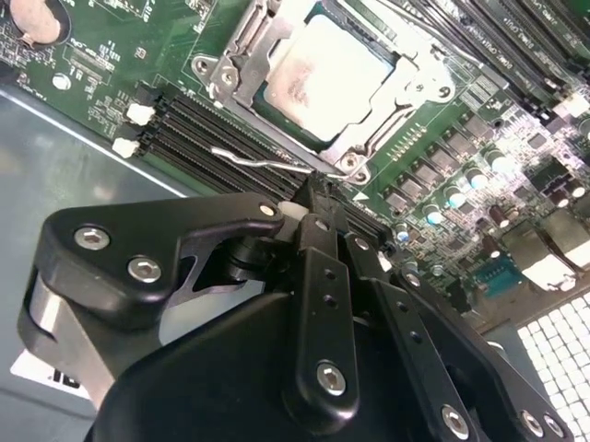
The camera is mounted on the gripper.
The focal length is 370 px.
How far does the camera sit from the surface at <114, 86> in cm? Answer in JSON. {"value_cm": 17.2}
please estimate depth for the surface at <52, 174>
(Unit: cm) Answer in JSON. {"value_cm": 16.0}
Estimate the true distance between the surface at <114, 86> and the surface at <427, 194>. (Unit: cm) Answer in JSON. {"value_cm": 16.6}
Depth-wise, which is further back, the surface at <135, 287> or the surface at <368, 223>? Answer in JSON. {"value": "surface at <368, 223>"}
